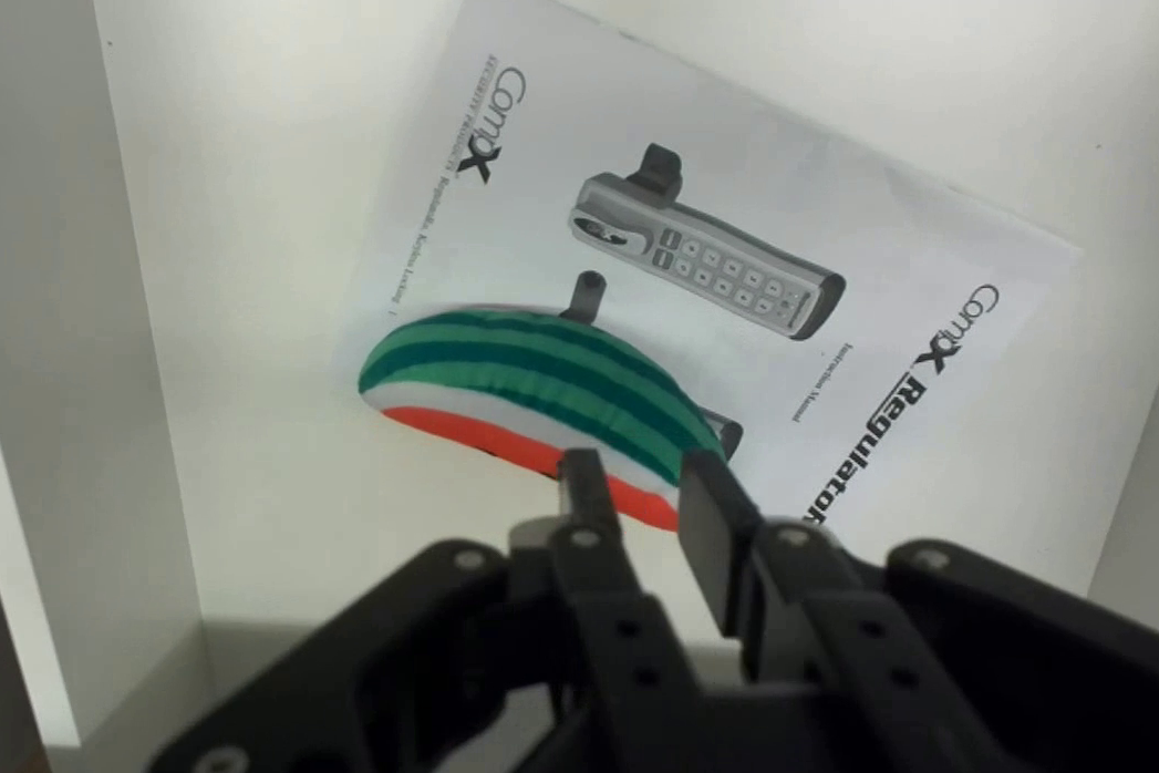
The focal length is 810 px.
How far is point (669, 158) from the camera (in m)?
0.266
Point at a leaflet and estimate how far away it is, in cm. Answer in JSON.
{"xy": [773, 199], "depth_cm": 26.9}
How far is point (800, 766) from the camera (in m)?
0.085
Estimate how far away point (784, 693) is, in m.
0.097
